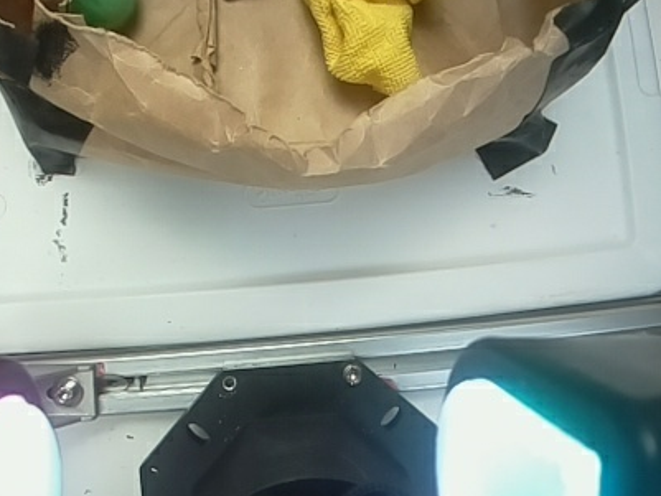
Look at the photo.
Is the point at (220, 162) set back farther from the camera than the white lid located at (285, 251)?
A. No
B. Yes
A. No
